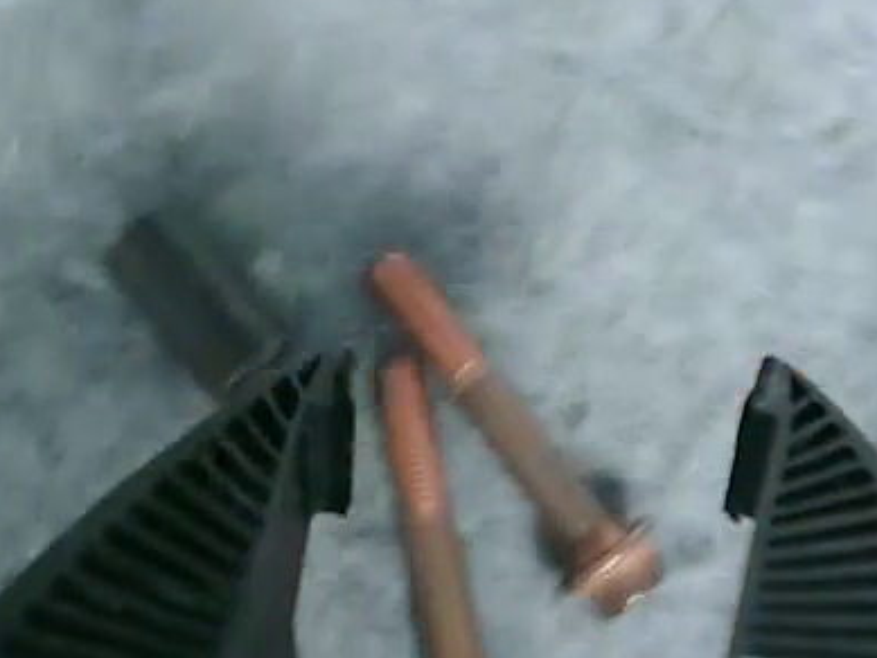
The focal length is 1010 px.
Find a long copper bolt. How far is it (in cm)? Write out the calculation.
Location: (614, 566)
Endpoints: (374, 288), (641, 596)
Apparent span = √((641 − 374)² + (596 − 288)²) = 408 px
Actual span ≈ 7.0 cm
Depth = focal length × actual span ÷ apparent span = 1010 × 7.0 ÷ 408 = 17.3 cm
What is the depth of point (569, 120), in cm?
21.1
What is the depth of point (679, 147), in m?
0.210
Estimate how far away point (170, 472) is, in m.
0.100
